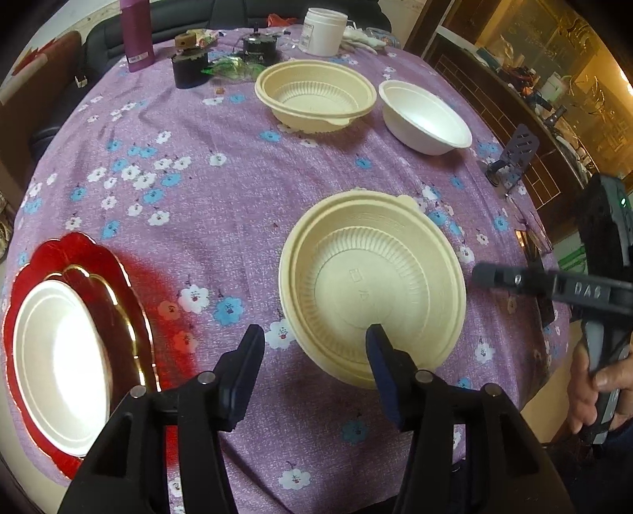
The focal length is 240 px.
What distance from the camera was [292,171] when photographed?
235mm

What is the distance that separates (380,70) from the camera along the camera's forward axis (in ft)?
1.218

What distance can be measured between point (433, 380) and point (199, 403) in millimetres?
79

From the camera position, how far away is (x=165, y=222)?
18.9 centimetres

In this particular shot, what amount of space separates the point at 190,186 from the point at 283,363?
0.184 m

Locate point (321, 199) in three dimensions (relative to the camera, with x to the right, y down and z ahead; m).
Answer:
(0.006, -0.066, 0.231)

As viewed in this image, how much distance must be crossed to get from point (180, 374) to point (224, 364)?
0.097 m

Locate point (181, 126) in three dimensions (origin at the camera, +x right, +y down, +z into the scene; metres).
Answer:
(-0.165, -0.172, 0.230)

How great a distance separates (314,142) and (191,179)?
0.143 metres

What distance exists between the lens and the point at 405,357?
0.292ft

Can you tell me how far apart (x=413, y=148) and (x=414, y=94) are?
119 millimetres

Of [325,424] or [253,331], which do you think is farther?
[325,424]

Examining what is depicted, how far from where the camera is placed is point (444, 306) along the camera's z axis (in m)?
0.164

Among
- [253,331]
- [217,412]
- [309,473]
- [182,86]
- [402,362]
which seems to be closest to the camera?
[217,412]

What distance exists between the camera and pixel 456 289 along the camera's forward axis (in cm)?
15.9

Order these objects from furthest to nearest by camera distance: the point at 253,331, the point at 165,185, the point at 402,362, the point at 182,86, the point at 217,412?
the point at 182,86
the point at 165,185
the point at 253,331
the point at 402,362
the point at 217,412

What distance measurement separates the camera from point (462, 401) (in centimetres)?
6.4

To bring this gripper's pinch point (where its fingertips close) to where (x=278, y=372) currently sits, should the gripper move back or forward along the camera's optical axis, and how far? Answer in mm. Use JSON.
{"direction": "forward", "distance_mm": 36}

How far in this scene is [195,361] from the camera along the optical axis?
0.153m

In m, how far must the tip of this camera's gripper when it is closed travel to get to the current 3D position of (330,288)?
0.062

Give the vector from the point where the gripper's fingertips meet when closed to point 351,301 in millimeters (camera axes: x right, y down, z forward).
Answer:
(28, -7, 57)

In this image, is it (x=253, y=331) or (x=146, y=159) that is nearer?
(x=253, y=331)

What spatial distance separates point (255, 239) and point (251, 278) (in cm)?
3.5

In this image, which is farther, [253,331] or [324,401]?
[324,401]

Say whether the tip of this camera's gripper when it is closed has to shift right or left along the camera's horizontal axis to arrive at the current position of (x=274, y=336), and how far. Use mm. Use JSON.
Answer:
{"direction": "left", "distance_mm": 31}

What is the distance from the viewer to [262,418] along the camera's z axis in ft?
0.492

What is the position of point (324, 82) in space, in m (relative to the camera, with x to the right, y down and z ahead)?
(0.012, -0.265, 0.277)
